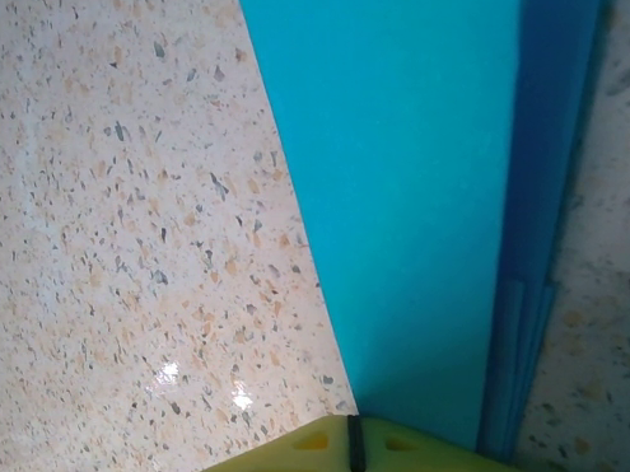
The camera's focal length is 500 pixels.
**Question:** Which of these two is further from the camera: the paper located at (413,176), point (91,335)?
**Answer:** point (91,335)

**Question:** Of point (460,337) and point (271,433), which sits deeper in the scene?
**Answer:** point (271,433)

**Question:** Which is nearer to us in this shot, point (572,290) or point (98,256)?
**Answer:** point (572,290)

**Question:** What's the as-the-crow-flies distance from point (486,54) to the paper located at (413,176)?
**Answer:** around 0.8 inches

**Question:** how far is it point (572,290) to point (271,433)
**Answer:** around 2.9 inches

